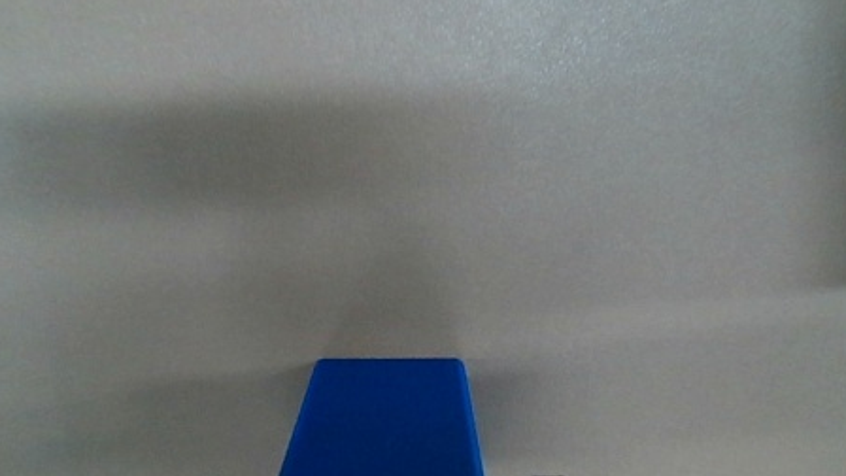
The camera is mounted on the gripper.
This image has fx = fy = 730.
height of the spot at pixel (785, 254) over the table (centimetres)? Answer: 0.0 cm
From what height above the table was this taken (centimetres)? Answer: 20.3 cm
